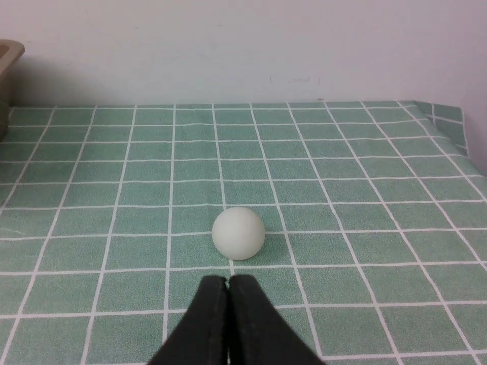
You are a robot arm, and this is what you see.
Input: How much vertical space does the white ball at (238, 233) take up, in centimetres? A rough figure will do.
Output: I'd say 3 centimetres.
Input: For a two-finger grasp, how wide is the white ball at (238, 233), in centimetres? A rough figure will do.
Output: About 4 centimetres.
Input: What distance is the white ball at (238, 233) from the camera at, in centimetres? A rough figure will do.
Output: I'd estimate 34 centimetres.
